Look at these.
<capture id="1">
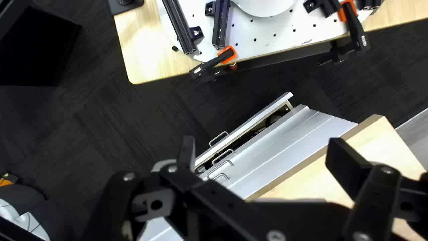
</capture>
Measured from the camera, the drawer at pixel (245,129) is 3.6 ft away.
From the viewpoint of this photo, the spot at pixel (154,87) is 4.5 ft away.
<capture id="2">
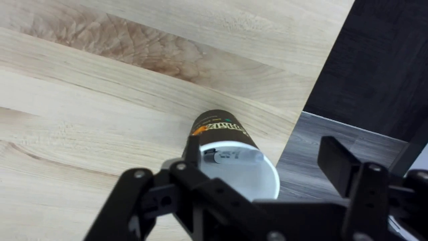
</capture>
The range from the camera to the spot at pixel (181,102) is 0.9 ft.
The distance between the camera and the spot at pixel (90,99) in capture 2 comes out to 0.9 ft.
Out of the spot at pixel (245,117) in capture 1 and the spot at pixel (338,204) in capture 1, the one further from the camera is the spot at pixel (245,117) in capture 1.
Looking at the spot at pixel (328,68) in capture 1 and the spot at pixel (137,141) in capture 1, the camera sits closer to the spot at pixel (328,68) in capture 1.
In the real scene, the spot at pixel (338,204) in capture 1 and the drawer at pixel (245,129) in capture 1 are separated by 3.3 ft, point to point.
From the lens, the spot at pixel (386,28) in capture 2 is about 3.6 ft away.
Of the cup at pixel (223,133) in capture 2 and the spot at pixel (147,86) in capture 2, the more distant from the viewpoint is the spot at pixel (147,86) in capture 2.
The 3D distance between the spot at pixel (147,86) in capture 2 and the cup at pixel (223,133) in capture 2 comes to 0.4 ft.
